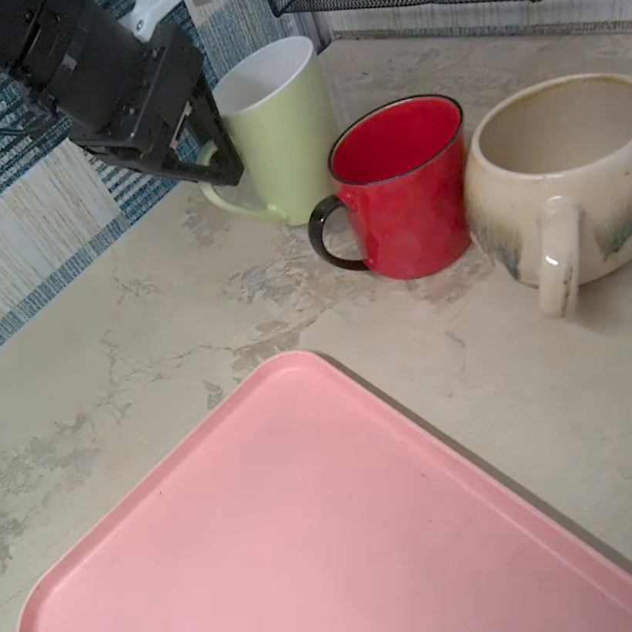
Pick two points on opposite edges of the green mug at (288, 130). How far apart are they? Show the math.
Physical size ≈ 8.4 cm
Endpoints: (224, 122), (337, 136)
Apparent size = sqrt((337 - 224)^2 + (136 - 122)^2) = 114 px
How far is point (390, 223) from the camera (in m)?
0.347
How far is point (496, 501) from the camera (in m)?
0.265
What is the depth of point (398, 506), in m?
0.288
